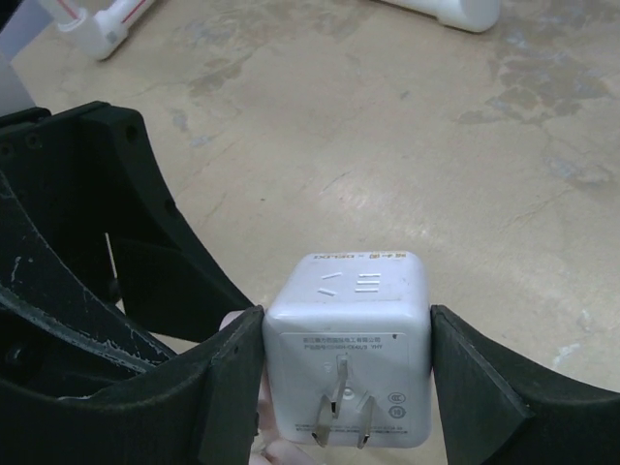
lens-to-spot at pixel (229,196) distance: 0.366 m
the spot at pixel (58,124) depth (from camera): 0.152 m
the spot at pixel (85,250) camera range: 0.175 m
the spot at pixel (495,268) depth (from camera): 0.273 m
the spot at pixel (364,40) depth from viewpoint: 0.396 m
the spot at pixel (495,268) to the spot at pixel (60,249) dist: 0.243 m
